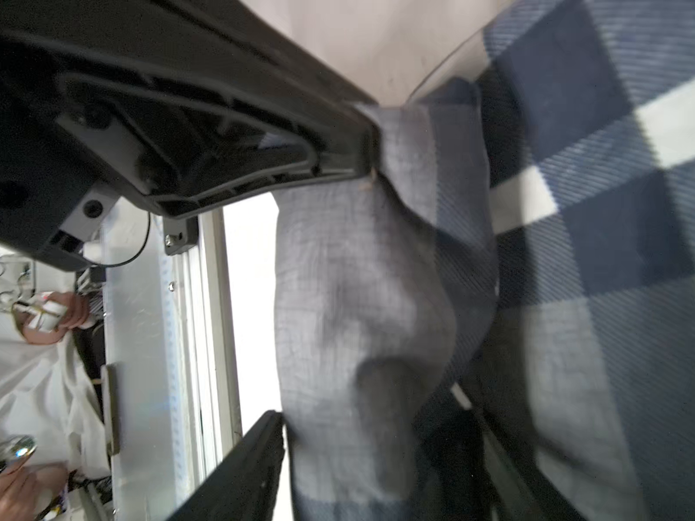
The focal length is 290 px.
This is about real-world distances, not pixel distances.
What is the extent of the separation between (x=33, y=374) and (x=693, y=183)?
1.192m

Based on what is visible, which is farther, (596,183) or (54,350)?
(54,350)

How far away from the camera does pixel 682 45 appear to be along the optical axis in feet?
0.177

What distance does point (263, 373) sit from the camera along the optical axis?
21.2 centimetres

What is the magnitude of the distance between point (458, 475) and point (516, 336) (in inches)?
1.77

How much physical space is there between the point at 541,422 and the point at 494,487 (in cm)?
2.7

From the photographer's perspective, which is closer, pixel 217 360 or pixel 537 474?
pixel 537 474

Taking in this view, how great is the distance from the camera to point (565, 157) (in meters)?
0.070

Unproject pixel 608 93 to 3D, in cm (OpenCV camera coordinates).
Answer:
(6.1, -3.6, 6.3)

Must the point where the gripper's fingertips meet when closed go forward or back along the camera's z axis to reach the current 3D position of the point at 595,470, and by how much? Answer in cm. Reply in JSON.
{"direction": "back", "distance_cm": 1.9}

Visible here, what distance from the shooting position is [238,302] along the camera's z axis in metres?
0.238

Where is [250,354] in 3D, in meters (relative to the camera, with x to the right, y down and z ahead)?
(-0.071, 0.065, 0.224)

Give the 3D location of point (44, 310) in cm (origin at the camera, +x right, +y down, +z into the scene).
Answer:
(-76.3, 11.8, 80.5)

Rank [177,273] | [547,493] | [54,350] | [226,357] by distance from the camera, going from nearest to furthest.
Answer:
[547,493], [226,357], [177,273], [54,350]

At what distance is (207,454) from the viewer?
0.284 metres

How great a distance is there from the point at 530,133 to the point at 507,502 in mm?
87

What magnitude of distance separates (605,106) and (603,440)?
0.081 m

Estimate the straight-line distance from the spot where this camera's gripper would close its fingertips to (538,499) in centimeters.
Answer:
4.9

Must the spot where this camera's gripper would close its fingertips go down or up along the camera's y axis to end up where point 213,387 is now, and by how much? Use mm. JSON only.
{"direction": "down", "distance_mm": 55}

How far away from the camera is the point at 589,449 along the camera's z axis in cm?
7.7

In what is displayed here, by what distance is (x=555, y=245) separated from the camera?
0.077 meters

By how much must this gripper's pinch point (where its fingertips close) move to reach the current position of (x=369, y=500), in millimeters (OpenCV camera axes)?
(-2, 11, -16)

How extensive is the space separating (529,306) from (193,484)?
14.39 inches

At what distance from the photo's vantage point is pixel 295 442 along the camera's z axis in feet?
0.294

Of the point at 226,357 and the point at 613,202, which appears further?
the point at 226,357

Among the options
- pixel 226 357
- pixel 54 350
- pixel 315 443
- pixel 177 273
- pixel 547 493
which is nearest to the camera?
pixel 547 493

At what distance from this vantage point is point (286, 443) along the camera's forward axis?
0.094m
